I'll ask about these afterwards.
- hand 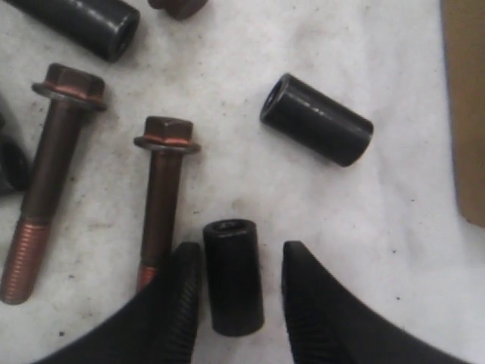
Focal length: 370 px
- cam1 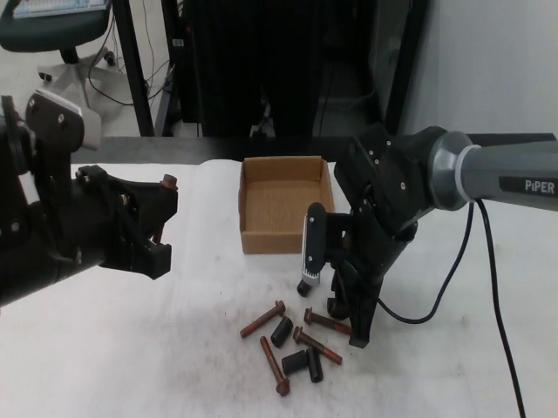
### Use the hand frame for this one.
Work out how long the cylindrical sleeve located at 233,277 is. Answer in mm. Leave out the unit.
36

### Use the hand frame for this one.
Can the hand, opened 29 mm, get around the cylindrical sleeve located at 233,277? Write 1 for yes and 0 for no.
1

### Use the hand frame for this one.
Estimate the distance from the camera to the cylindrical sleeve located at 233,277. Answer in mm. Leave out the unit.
112

